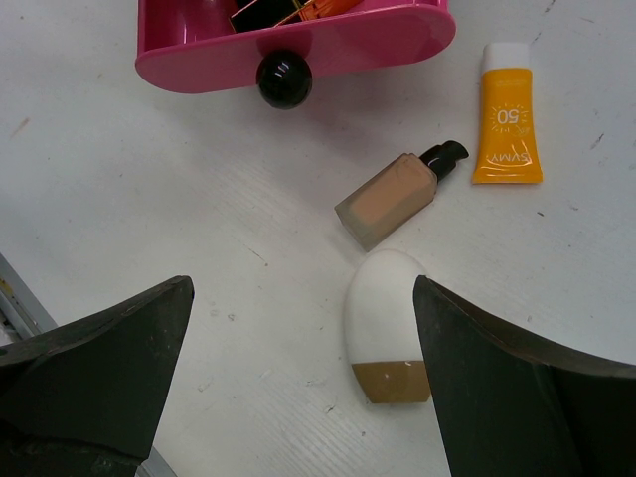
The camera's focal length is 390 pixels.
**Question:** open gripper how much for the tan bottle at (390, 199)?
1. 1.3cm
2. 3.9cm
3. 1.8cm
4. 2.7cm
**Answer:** 2.

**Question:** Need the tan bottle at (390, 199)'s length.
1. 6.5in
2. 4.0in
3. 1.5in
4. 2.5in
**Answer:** 2.

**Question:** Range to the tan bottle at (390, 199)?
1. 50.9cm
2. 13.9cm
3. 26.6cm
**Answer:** 3.

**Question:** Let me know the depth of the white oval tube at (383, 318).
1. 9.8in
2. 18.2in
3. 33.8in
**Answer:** 1.

